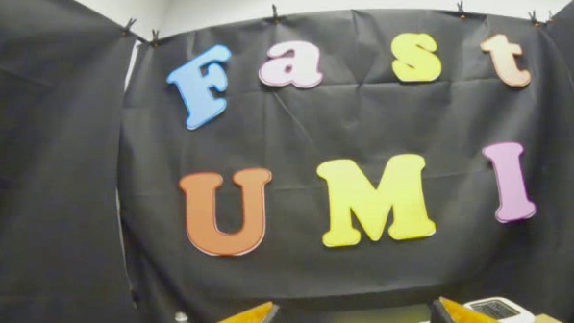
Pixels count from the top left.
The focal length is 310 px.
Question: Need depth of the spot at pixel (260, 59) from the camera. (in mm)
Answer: 1094 mm

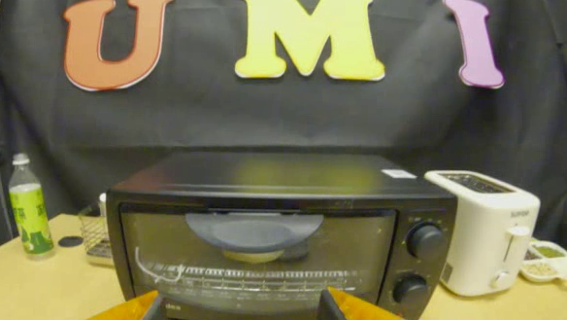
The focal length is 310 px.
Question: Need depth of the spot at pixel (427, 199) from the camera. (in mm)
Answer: 249 mm

